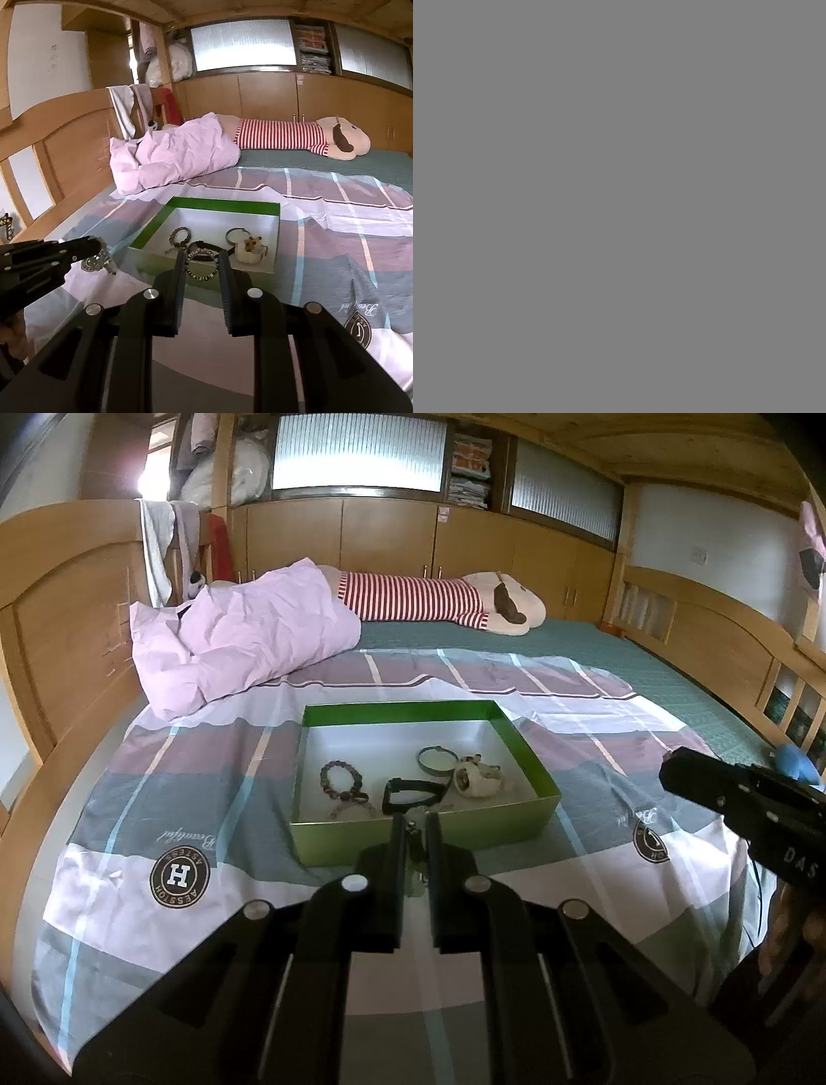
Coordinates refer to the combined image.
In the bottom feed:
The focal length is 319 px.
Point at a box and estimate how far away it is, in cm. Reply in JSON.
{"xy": [499, 828], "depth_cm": 31.2}
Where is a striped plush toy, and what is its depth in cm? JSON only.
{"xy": [445, 602], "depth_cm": 103.6}
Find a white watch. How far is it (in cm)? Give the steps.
Location: (477, 778)
Opposite edges: (452, 776), (503, 776)
Size in the image = 503 - 452 = 51 px
Physical size ≈ 6.5 cm
Depth = focal length * physical size / size in the image = 319 * 6.5 / 51 = 40.7 cm
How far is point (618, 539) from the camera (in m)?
1.210
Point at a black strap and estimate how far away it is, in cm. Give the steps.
Location: (414, 793)
Opposite edges: (383, 795), (442, 800)
Size in the image = sqrt((442 - 383)^2 + (800 - 795)^2) = 59 px
Physical size ≈ 7.1 cm
Depth = focal length * physical size / size in the image = 319 * 7.1 / 59 = 38.4 cm
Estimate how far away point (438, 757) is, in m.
0.450
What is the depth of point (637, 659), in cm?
108.4
